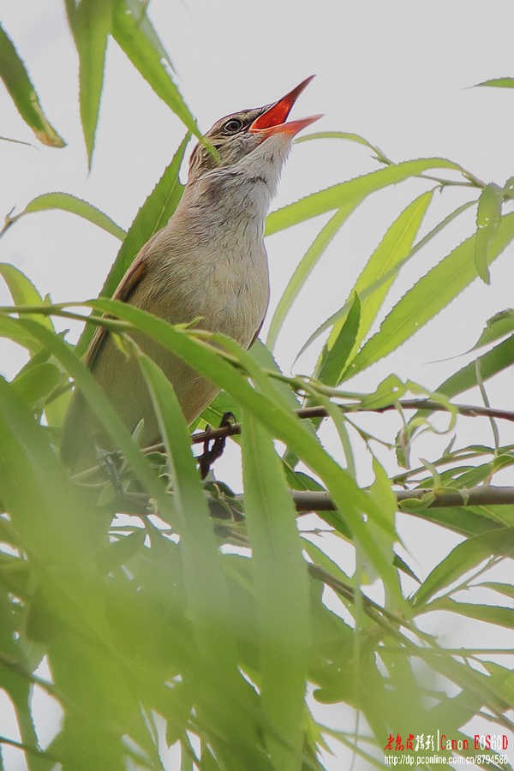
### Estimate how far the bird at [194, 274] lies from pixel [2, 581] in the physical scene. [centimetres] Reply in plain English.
~18.8 cm

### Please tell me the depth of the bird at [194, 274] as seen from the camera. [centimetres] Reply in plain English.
About 44.9 cm.

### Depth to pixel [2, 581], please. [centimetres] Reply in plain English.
I'd estimate 28.4 cm.

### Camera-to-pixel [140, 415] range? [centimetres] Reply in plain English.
Roughly 46.7 cm from the viewpoint.

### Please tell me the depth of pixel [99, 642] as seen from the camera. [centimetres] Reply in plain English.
Pixel [99, 642] sits about 26.6 cm away.

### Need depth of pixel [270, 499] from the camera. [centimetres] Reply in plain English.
About 28.6 cm from the camera.

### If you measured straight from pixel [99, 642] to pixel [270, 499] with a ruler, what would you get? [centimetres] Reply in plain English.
That's roughly 4.9 cm.

